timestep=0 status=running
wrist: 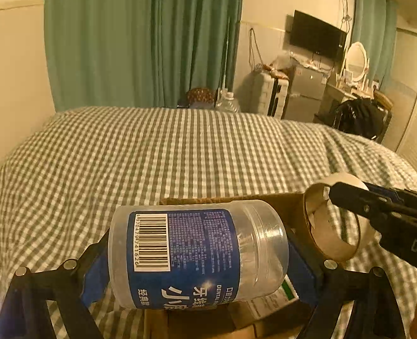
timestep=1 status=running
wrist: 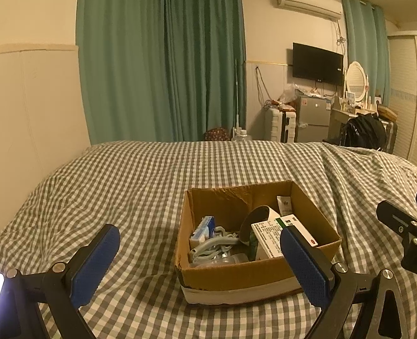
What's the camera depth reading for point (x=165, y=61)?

202.1 centimeters

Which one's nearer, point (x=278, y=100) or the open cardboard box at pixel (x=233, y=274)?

the open cardboard box at pixel (x=233, y=274)

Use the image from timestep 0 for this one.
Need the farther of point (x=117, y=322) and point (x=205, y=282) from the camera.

point (x=117, y=322)

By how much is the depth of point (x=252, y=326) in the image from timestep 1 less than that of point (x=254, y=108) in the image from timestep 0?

167.5 centimeters

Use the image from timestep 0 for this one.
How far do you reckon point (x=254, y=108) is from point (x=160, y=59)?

115.7 centimeters

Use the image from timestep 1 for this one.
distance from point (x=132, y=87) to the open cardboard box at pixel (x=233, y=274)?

138.7 centimeters

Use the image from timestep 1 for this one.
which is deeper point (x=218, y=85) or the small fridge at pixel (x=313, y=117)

point (x=218, y=85)

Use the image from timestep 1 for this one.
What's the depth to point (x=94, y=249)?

7.2 centimeters

